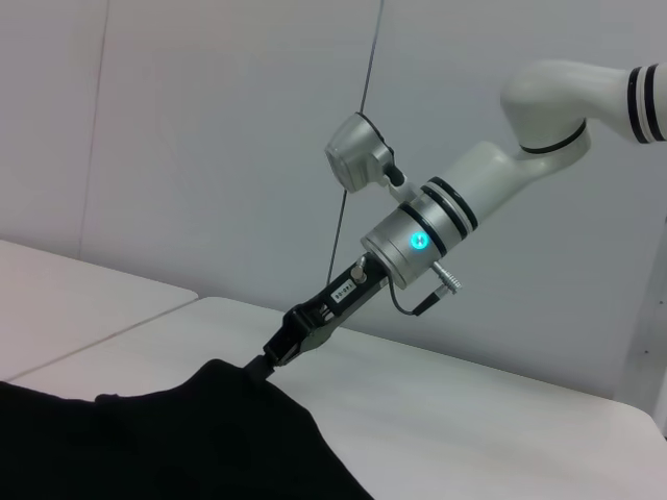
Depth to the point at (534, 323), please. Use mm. ~798 millimetres
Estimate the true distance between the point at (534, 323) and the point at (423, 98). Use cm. ~31.3 centimetres
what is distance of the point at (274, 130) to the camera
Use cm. ~83.3 centimetres
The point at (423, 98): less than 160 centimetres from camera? Yes
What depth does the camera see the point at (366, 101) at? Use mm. ~799 millimetres
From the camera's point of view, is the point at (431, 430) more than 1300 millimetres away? No
